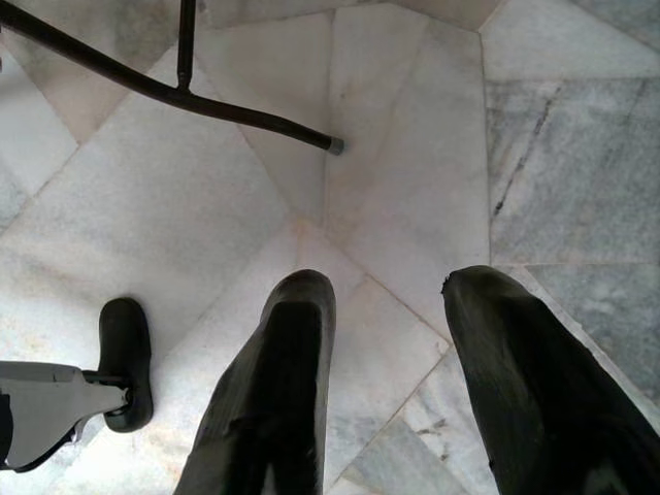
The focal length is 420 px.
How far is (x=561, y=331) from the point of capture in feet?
0.239

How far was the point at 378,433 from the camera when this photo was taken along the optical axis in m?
0.635

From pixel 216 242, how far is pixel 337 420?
0.330m

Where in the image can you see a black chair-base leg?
[165,87]

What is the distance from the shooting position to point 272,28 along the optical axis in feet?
2.090

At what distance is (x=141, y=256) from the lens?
2.135ft

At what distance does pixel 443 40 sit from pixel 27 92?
2.133ft

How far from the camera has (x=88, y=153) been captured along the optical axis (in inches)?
25.43

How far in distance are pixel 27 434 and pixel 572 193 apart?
75.2 centimetres

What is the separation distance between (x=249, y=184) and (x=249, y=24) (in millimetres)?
244

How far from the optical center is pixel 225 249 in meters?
0.647

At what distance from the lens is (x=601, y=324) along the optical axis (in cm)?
63.5

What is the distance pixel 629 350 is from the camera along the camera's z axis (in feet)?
2.076

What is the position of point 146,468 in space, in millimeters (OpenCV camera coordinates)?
(-281, 347, 640)

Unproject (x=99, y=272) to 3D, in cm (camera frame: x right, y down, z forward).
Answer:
(-36.0, 4.7, 65.2)
